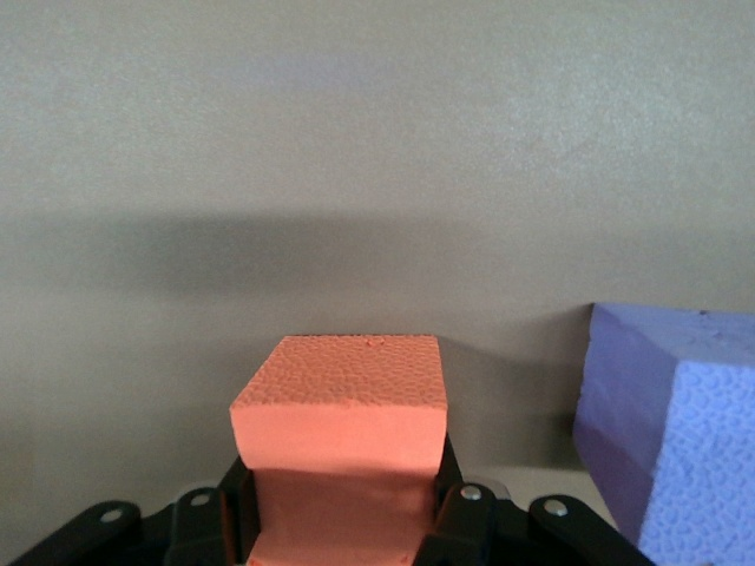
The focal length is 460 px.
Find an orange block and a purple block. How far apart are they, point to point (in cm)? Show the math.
Orange block: pixel (339, 419), depth: about 12.0 cm
Purple block: pixel (664, 427), depth: about 11.3 cm
Offset in the image plane: about 8.2 cm
Depth offset = 12.0 - 11.3 = 0.7 cm
Distance = sqrt(offset in the image plane^2 + depth offset^2) = sqrt(8.2^2 + 0.7^2) = 8.2 cm
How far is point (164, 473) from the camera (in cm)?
19.9
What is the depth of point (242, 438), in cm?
12.4
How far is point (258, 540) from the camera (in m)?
0.135
